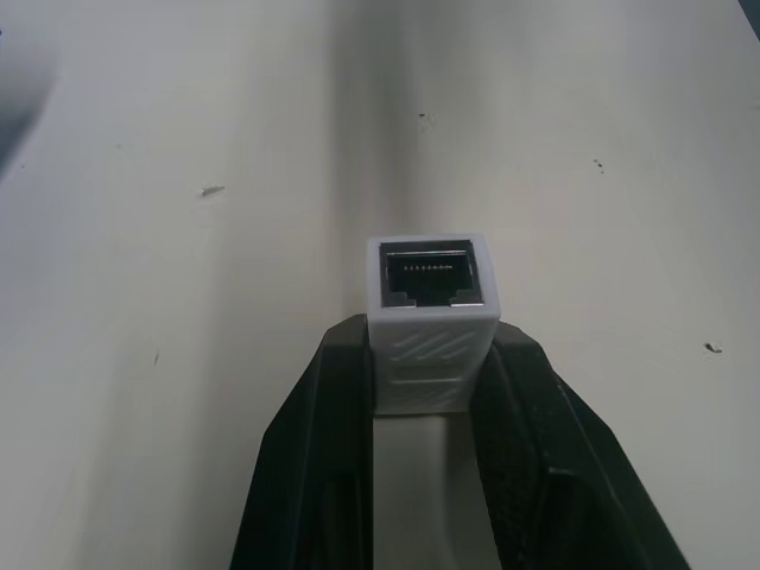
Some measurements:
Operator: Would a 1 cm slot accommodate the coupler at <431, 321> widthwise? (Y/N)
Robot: N
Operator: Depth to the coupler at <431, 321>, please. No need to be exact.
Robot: 7 cm
